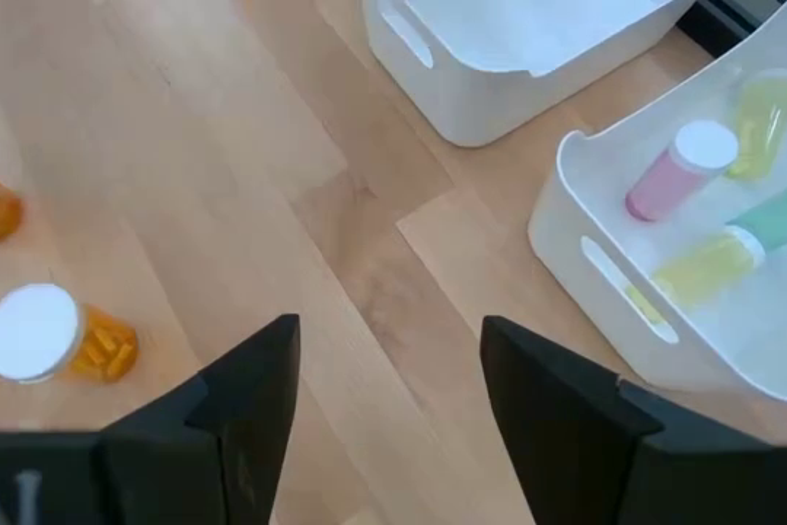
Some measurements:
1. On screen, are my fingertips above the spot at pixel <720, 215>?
no
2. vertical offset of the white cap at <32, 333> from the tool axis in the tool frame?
5.1 centimeters down
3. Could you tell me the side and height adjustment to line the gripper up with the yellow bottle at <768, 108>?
23.8 centimeters to the right, 4.4 centimeters up
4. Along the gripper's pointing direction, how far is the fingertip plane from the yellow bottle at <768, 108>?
19.5 centimeters
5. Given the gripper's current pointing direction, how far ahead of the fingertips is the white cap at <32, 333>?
9.6 centimeters
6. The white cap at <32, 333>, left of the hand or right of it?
left
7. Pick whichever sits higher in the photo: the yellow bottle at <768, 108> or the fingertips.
the yellow bottle at <768, 108>
